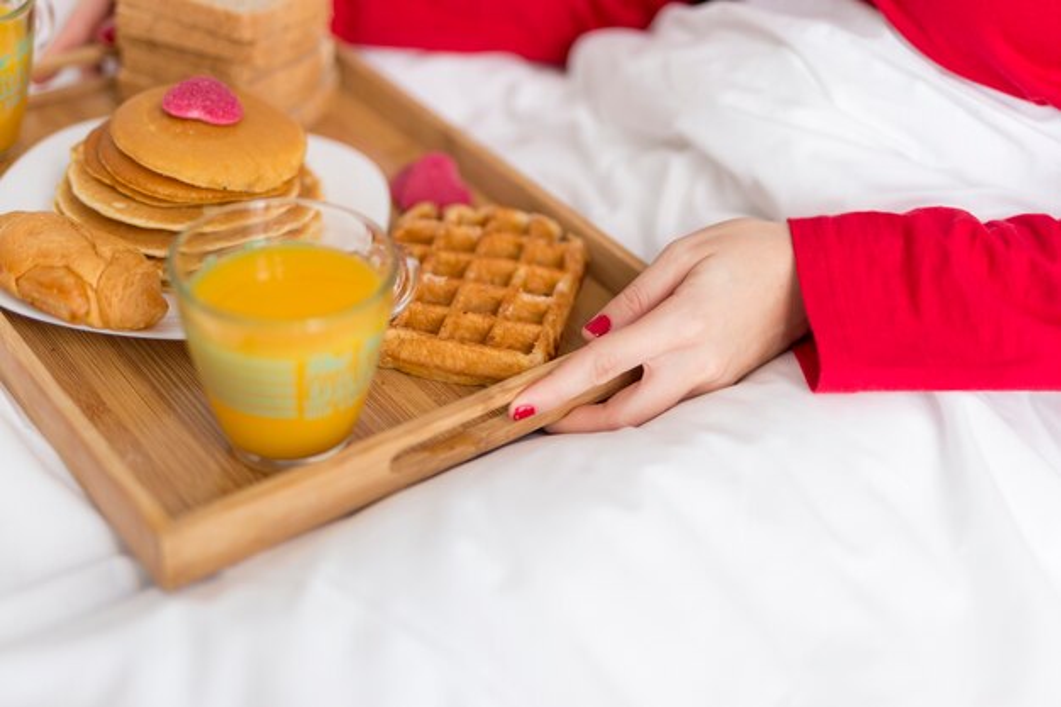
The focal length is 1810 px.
Estimate depth: the bread slice at (231, 73). Answer in a sentence.
The distance from the camera to the bread slice at (231, 73) is 32.3 inches.
Please report the distance between the lens and pixel (972, 324). Answer in a sentence.
The estimated depth of pixel (972, 324) from the camera is 26.6 inches.
the glass of orange juice at (285, 321) vs the pink heart candy at (204, 102), which is further away
Answer in a sentence.
As for the glass of orange juice at (285, 321) and the pink heart candy at (204, 102), the farther away is the pink heart candy.
More than 13 inches between the camera and pixel (980, 365)?
Yes
I want to know how far the waffle at (483, 294) is from the camera. Answer in a sentence.
Seen from the camera, the waffle at (483, 294) lies at a depth of 29.1 inches.
The glass of orange juice at (285, 321) from the bread slice at (231, 73), distance? Answer in a sentence.
The vector from the glass of orange juice at (285, 321) to the bread slice at (231, 73) has a length of 10.5 inches.
I'd like the distance from the camera to pixel (465, 321). Tell me briefly.
Pixel (465, 321) appears at a camera distance of 28.2 inches.
distance the pink heart candy at (204, 102) and the waffle at (483, 294)
Answer in a sentence.
Taking depth into account, the pink heart candy at (204, 102) and the waffle at (483, 294) are 5.3 inches apart.
